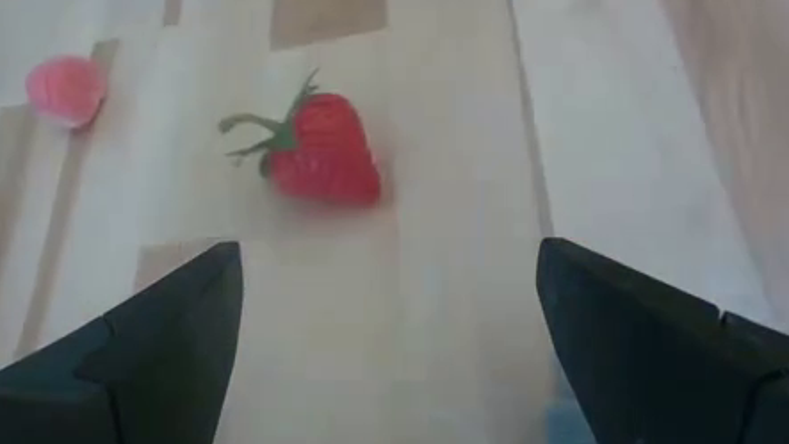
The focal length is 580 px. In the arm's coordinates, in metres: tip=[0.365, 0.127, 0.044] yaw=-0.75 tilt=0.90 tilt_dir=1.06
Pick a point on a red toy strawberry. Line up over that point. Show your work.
Red toy strawberry: at (317, 161)
Where the gripper would land: (436, 326)
Offset right in the image ≈ -0.029 m
Offset up in the image ≈ 0.046 m
Image right, in the arm's axes = (cos(yaw), sin(yaw)) = (cos(-0.75), sin(-0.75)) = (0.732, -0.682)
Image up, in the arm's axes = (-sin(yaw), cos(yaw)) = (0.682, 0.732)
Move = offset right × image right + offset up × image up = -0.029 × (0.732, -0.682) + 0.046 × (0.682, 0.732) = (0.010, 0.053) m
New position = tip + move = (0.365, 0.127) + (0.010, 0.053) = (0.375, 0.180) m
Length of the move = √(0.010² + 0.053²) = 0.054 m
Lined up before moving (within 0.02 m)? 0.054 ≥ 0.02, so no
